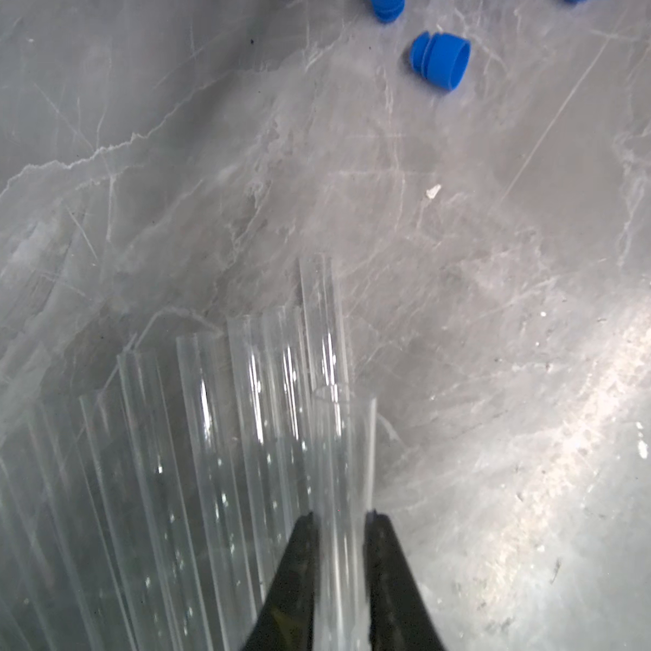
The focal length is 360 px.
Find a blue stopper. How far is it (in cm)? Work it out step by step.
Position in the image: (441, 52)
Edges: (411, 47), (465, 68)
Size in pixels = √((465 - 411)² + (68 - 47)²) = 58 px
Real size ≈ 2.2 cm
Depth = focal length · real size / size in pixels = 360 · 2.2 / 58 = 13.7 cm
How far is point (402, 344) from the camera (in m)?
0.145
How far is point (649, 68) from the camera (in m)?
0.133
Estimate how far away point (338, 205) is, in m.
0.153
